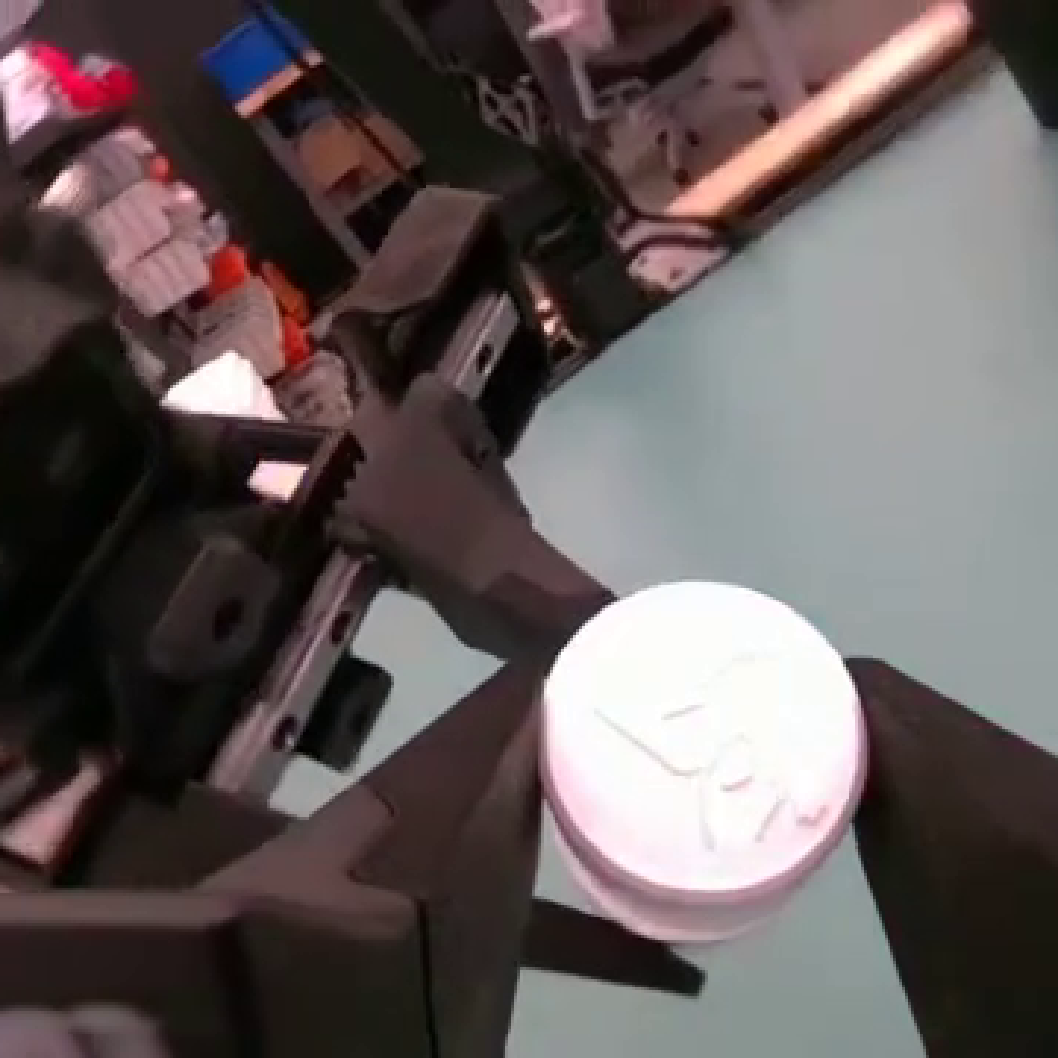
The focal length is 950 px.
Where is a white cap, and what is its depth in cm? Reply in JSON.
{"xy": [703, 721], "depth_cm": 9.0}
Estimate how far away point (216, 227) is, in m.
2.476
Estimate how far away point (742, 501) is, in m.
0.420
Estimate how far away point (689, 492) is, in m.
0.446
